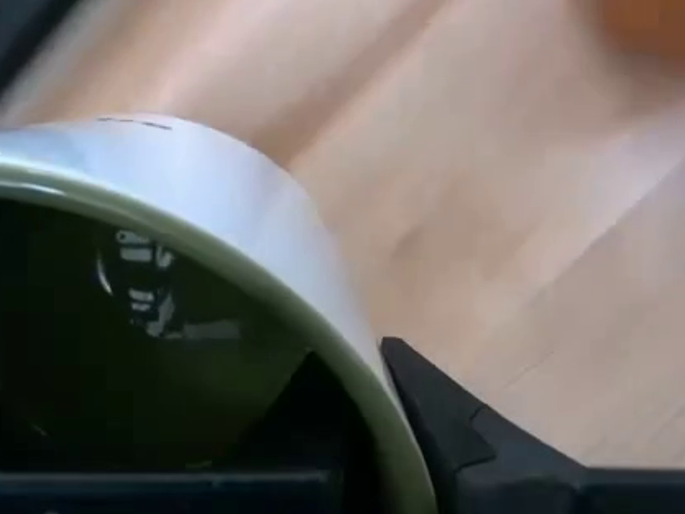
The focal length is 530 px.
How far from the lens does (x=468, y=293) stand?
0.176 metres

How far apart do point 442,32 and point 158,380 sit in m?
0.138

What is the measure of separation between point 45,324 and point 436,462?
0.105 meters

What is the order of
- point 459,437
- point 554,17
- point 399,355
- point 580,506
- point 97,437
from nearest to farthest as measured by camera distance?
1. point 580,506
2. point 459,437
3. point 399,355
4. point 97,437
5. point 554,17

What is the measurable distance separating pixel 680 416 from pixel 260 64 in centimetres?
17.8

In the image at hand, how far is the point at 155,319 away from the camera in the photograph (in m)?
0.129

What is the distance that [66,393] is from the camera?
13.0 cm

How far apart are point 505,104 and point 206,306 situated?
0.114 metres

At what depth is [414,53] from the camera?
0.579 ft

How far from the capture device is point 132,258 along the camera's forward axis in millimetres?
126

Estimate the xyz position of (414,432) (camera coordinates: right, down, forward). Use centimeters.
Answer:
(0.9, 2.3, 7.0)

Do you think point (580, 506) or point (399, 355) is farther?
point (399, 355)

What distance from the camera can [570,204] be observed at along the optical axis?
172 mm

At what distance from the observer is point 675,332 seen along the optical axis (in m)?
0.169

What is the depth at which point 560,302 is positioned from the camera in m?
0.173

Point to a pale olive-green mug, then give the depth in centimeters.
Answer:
[201,217], 6.0 centimeters

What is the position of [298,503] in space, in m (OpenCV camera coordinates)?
(-0.003, 0.016, 0.035)

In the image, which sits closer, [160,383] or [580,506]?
[580,506]
